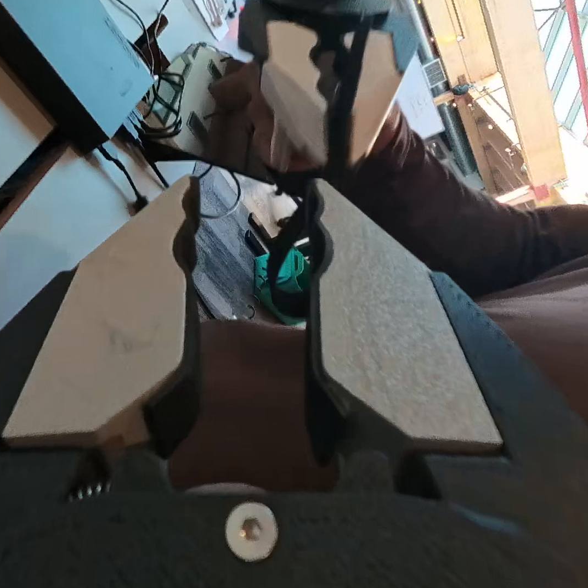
[request] Depth of the point at (545,286) from the viewer?
(A) 135 mm (B) 371 mm (C) 224 mm (D) 615 mm
[reply] B
[request] The point at (557,236) and the point at (223,128): distance?
(A) 433 mm (B) 89 mm (C) 151 mm (D) 256 mm
[reply] A
[request] The point at (557,236) is how far from the camera?
(A) 1565 mm (B) 1034 mm (C) 452 mm (D) 683 mm
[reply] C
[request] Estimate the camera's range to the point at (223,128).
(A) 358 mm (B) 609 mm (C) 1036 mm
[reply] B
[request] Can you tell how far the point at (510,334) is from the camera?
(A) 501 mm (B) 111 mm (C) 303 mm (D) 183 mm
[reply] C
[request] Compute the norm of the vector from the point at (545,286) to the point at (510,334).
(A) 181 mm (B) 52 mm (C) 97 mm
[reply] C
